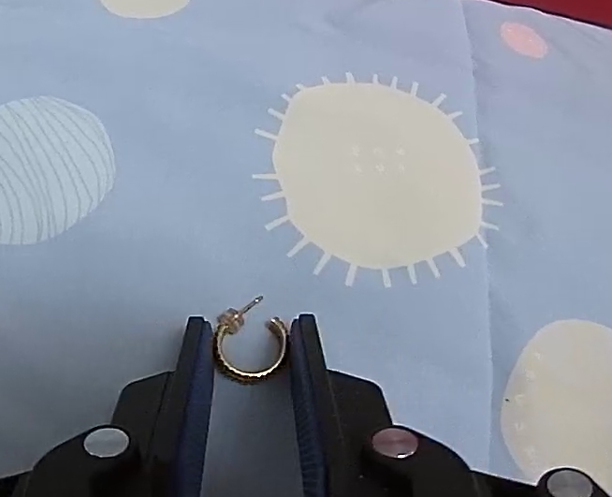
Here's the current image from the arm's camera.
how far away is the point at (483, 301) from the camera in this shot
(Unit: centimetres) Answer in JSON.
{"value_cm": 14.4}
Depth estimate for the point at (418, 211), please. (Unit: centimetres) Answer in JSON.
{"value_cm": 15.3}
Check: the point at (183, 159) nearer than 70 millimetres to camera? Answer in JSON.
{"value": false}
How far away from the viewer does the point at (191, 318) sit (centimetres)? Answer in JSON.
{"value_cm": 12.6}
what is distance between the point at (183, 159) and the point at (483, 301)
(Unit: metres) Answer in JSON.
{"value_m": 0.087}
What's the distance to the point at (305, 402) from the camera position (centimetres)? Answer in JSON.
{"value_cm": 9.6}
